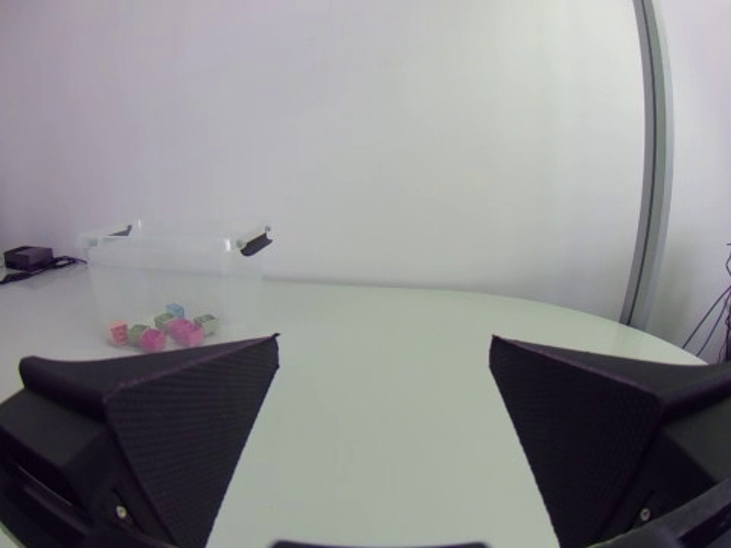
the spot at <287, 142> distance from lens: 74.2 centimeters
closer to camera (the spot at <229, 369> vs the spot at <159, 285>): The spot at <229, 369>
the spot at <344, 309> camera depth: 66.0 centimeters
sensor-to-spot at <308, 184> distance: 76.8 centimeters
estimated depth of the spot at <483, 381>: 42.3 centimeters
